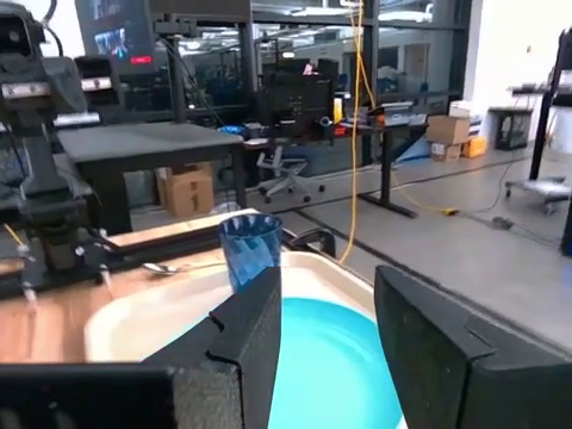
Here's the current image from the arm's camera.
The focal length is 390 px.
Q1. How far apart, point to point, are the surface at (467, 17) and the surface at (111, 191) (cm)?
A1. 565.0

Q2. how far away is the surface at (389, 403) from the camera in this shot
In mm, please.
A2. 371

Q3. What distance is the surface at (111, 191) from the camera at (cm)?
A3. 101.3

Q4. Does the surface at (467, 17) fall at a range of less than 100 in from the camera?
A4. no

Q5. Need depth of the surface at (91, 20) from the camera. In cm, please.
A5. 117.5

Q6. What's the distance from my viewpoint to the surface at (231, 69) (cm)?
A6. 351.4

